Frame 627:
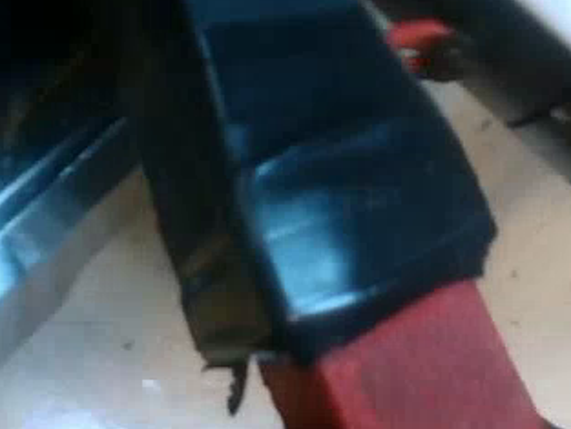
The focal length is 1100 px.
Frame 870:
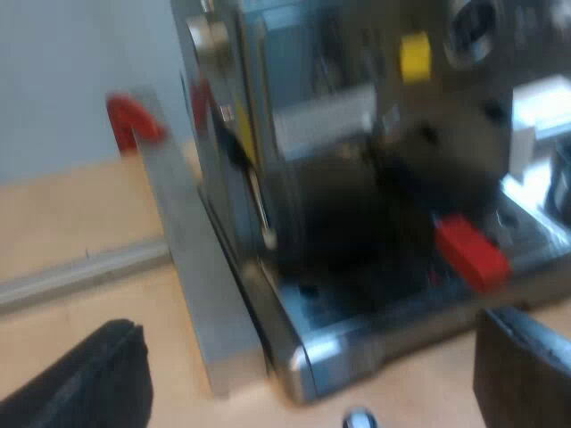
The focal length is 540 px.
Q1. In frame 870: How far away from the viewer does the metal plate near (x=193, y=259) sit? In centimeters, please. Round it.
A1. Its depth is about 55 cm.

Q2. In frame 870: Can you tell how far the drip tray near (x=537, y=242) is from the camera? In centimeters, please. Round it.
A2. Around 53 cm.

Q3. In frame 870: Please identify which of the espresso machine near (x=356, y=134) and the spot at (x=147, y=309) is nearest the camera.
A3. The nearer one is the espresso machine near (x=356, y=134).

